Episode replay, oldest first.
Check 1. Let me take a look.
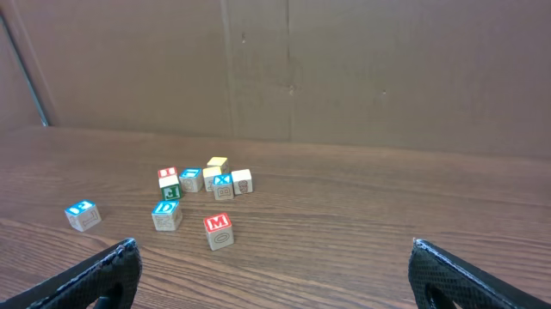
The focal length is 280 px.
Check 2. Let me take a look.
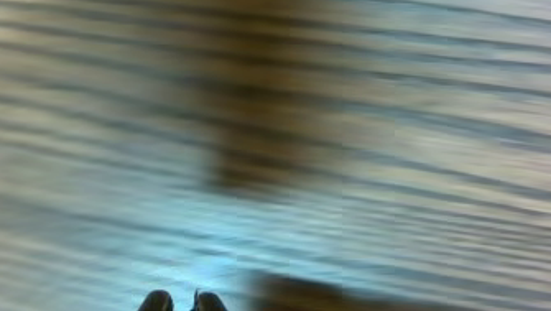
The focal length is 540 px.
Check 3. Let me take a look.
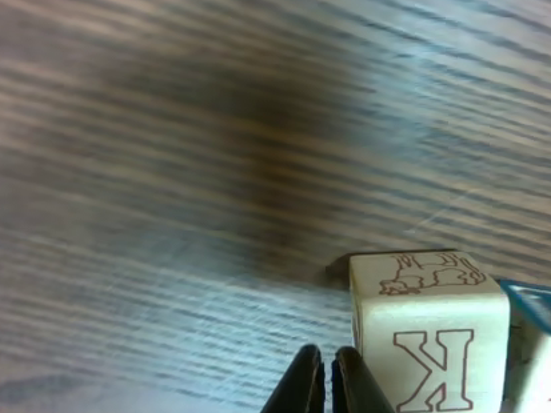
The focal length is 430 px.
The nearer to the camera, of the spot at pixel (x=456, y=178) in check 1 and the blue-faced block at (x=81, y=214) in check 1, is the blue-faced block at (x=81, y=214) in check 1.
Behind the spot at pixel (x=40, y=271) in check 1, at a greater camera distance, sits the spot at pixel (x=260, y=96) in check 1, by 30 cm.
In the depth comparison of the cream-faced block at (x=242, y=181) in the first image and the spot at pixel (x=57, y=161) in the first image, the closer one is the cream-faced block at (x=242, y=181) in the first image.
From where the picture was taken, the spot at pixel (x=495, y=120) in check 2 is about 11 cm away.
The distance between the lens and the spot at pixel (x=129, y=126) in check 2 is 11 cm.
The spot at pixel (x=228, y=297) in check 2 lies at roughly 13 cm from the camera.
